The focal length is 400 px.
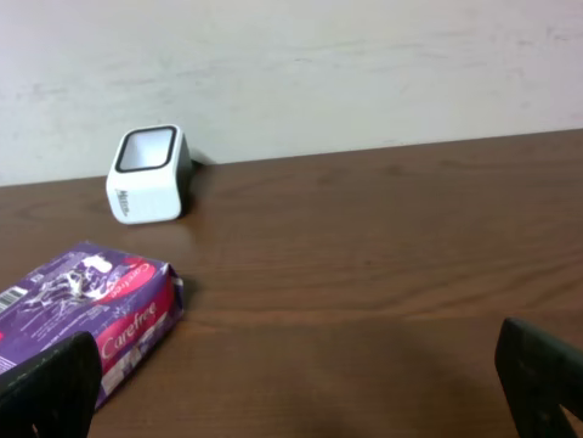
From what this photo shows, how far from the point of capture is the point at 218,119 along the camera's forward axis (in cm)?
58.0

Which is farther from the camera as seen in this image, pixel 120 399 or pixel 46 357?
pixel 120 399

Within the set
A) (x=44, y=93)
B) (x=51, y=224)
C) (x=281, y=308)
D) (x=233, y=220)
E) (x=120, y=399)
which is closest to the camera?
(x=120, y=399)

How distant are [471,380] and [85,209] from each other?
512 millimetres

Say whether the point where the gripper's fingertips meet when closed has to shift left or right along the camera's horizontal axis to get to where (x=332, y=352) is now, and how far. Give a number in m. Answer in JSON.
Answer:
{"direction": "right", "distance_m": 0.031}

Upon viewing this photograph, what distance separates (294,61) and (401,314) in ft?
1.209

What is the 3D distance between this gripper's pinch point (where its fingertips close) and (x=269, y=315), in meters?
0.246

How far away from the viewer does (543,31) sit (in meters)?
0.495

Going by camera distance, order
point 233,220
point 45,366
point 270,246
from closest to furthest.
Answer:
point 45,366 < point 270,246 < point 233,220

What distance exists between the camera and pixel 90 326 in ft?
0.869

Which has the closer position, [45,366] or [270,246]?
[45,366]

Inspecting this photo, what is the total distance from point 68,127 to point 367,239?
0.488 m

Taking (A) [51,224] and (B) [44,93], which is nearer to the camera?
(A) [51,224]

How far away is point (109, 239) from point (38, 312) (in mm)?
198

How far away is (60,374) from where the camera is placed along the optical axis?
7.8 centimetres

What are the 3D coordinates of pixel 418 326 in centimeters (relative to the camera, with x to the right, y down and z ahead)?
(9.8, 8.3, 30.5)

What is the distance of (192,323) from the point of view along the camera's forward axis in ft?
1.114

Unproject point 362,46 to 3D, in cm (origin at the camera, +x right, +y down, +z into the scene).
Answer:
(9.3, -22.6, 51.6)

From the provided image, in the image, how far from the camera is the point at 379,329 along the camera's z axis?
308 mm

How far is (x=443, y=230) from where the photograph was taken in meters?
0.404

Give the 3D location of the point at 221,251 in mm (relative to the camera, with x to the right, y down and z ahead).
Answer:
(-75, 35, 424)

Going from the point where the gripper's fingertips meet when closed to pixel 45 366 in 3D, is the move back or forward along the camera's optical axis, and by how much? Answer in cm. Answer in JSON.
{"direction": "back", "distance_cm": 2.0}

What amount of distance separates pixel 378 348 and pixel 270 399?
0.087 m

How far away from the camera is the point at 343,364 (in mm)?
285

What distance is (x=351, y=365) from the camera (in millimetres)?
283

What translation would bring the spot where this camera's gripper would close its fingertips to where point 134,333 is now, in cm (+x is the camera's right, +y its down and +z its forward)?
(-11.2, 4.8, 18.7)

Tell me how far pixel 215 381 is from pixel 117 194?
0.277 metres
